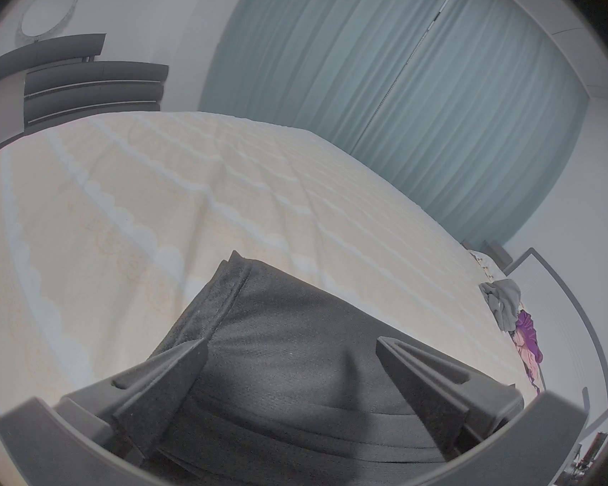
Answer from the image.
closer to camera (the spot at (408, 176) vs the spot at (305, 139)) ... the spot at (305, 139)
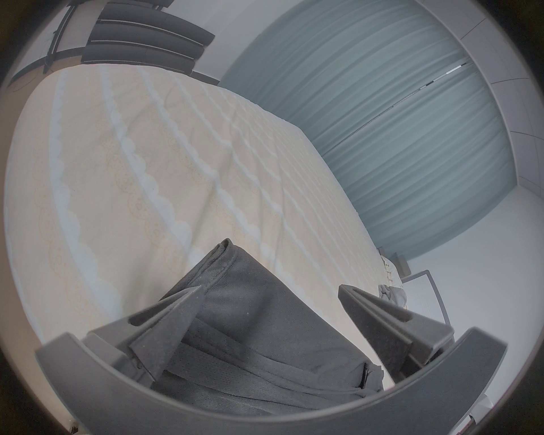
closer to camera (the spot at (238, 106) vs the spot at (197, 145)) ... the spot at (197, 145)
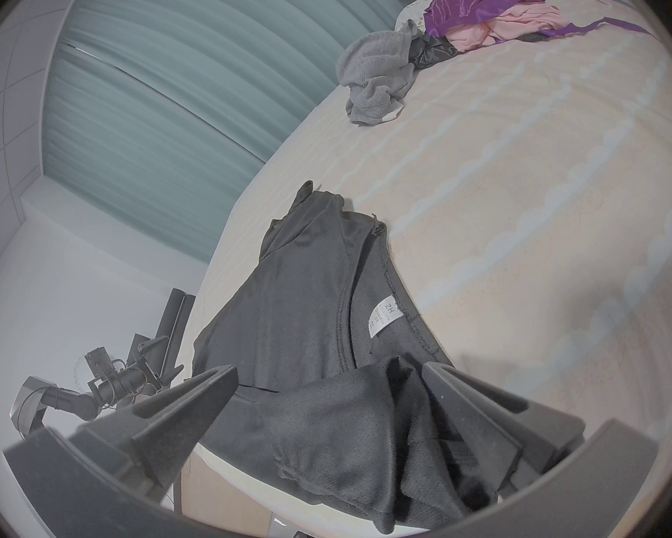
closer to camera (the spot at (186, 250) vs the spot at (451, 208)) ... the spot at (451, 208)
